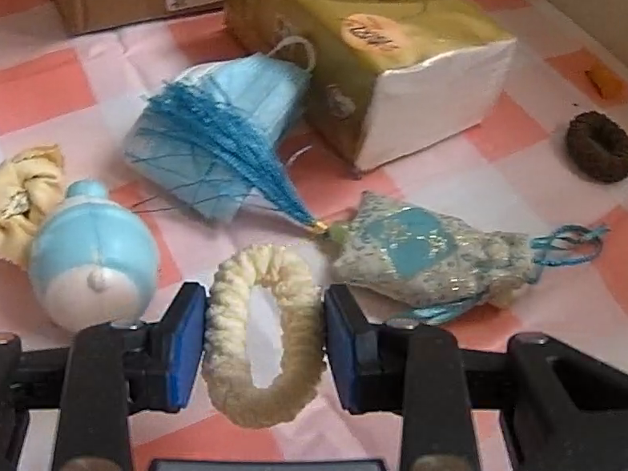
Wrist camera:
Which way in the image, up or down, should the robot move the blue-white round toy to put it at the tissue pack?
up
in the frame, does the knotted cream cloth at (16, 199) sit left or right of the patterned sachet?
left
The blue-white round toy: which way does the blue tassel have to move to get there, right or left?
left
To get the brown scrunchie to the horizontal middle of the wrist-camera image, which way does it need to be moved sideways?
left
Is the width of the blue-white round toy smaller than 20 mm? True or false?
false
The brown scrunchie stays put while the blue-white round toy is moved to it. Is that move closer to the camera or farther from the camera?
farther
